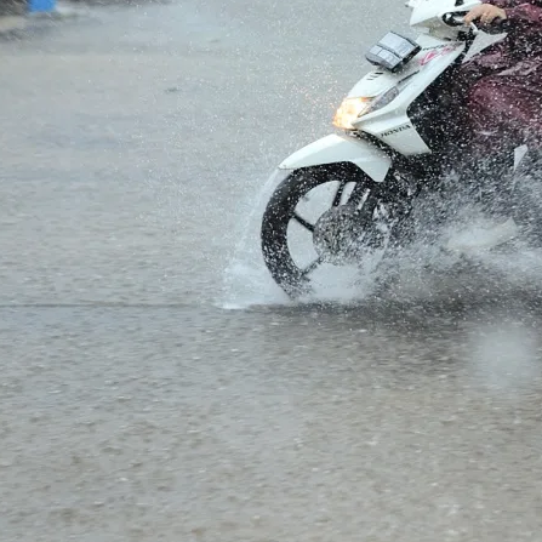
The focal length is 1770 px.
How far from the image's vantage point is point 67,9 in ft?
53.0

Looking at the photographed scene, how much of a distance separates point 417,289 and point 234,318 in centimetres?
75

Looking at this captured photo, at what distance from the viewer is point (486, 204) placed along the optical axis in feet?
20.3

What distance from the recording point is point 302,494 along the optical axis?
14.7 ft

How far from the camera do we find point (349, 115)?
605cm

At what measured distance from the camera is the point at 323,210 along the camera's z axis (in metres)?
6.30

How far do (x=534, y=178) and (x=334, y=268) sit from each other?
30.7 inches

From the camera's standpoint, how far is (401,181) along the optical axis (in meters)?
6.11

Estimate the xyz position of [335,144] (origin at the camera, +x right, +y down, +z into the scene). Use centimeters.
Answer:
(22, -43, 602)

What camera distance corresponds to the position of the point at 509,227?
621 cm

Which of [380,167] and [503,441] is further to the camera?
[380,167]

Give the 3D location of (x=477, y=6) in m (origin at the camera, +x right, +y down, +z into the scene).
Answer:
(0.69, -0.88, 5.85)

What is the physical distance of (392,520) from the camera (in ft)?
14.1

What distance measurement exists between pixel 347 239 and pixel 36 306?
112cm

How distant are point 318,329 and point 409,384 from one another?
0.65 meters

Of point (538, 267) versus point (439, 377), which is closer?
point (439, 377)

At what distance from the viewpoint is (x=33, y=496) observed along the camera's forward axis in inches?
176

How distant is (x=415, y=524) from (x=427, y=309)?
6.47 ft

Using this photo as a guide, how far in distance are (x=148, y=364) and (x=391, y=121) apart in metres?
1.19

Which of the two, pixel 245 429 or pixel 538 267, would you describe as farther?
pixel 538 267

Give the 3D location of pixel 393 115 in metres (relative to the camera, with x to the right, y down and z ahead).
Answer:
(0.42, -0.53, 5.98)
